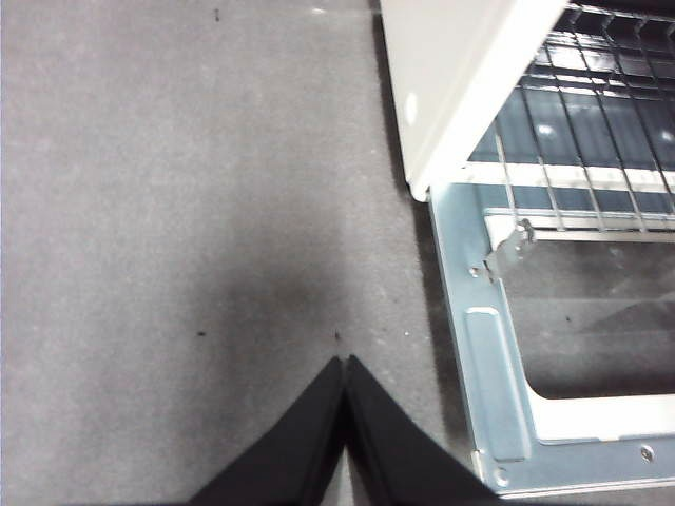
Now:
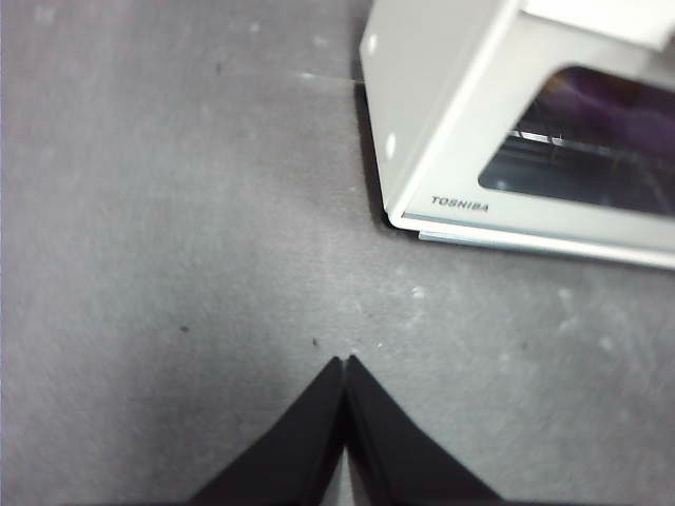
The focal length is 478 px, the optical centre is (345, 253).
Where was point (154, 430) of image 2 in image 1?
[180, 445]
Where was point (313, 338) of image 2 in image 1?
[335, 332]
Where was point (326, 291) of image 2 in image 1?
[348, 276]
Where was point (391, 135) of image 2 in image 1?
[413, 96]
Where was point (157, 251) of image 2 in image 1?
[167, 248]
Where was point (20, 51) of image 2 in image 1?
[2, 25]
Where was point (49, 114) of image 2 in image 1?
[39, 99]
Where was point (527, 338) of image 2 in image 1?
[572, 310]
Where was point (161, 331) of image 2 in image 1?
[178, 338]
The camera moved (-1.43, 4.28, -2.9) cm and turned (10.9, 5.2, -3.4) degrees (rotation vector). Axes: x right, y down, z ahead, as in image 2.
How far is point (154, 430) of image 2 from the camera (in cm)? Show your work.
In image 1: (180, 445)
Lens distortion: small
Without the rotation = (180, 445) rotated by (-10.9, -5.2, 3.4) degrees = (93, 558)
Parallax in y = 558 - 430 = 128 px
Pixels from centre = 558 - 253 = 305 px
Depth = (focal length * move down - pixels from centre * move ahead) / parallax = (478 * 4.28 - 305 * (-2.9)) / 128 = (2045.84 - (-884.5)) / 128 = 2930.34 / 128 = 22.9 cm
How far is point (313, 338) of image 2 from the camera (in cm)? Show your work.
In image 1: (335, 332)
Lens distortion: small
Without the rotation = (335, 332) rotated by (-10.9, -5.2, 3.4) degrees = (282, 428)
Parallax in y = 428 - 338 = 90 px
Pixels from centre = 428 - 253 = 175 px
Depth = (focal length * move down - pixels from centre * move ahead) / parallax = (478 * 4.28 - 175 * (-2.9)) / 90 = (2045.84 - (-507.5)) / 90 = 2553.34 / 90 = 28.4 cm
